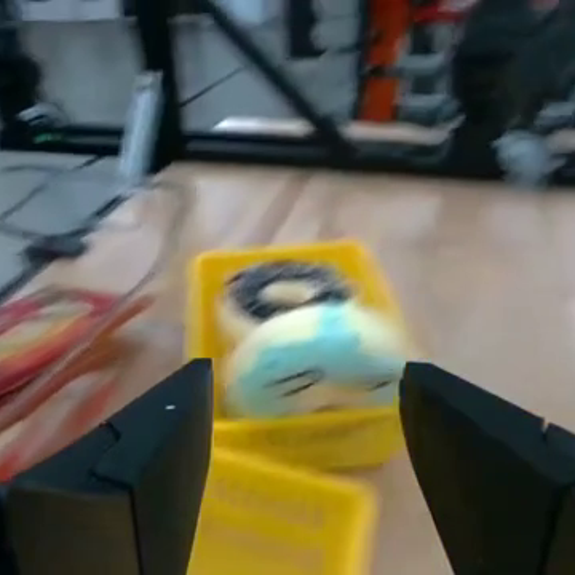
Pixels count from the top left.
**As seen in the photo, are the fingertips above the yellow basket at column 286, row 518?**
Yes.

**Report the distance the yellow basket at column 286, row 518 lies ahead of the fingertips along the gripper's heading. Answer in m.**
It's 0.067 m.

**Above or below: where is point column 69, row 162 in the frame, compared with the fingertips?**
Point column 69, row 162 appears above the fingertips in the frame.

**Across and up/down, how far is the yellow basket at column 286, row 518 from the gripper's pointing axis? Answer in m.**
The gripper should go 0.002 m to the right and 0.104 m down.

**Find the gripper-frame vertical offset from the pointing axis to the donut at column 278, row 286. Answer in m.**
For the arm to point straight at the donut at column 278, row 286, its up/down shift in the end effector's frame is 0.046 m down.

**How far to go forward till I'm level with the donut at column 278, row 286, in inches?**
Approximately 7.2 in.

